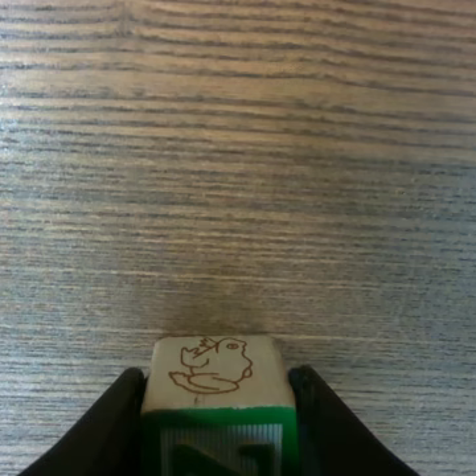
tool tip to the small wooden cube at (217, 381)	0.4 in
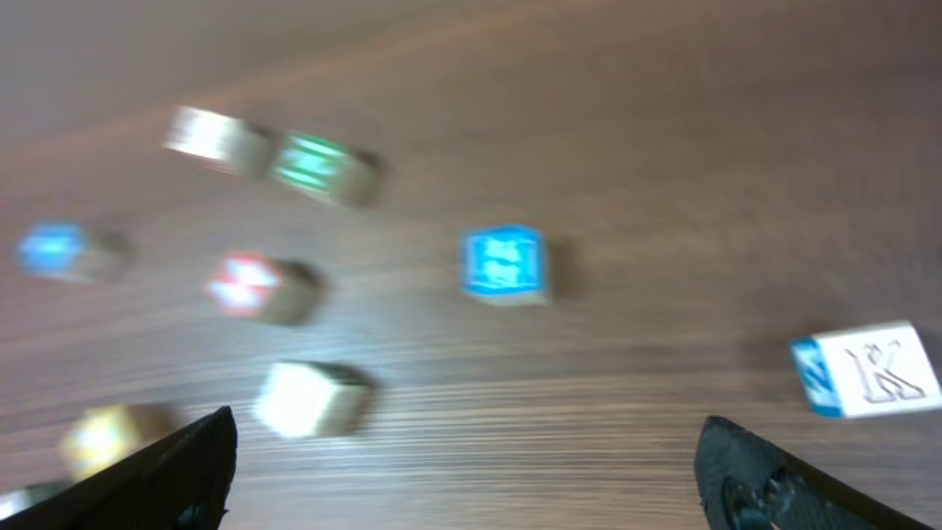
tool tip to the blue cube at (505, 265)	5.2 in
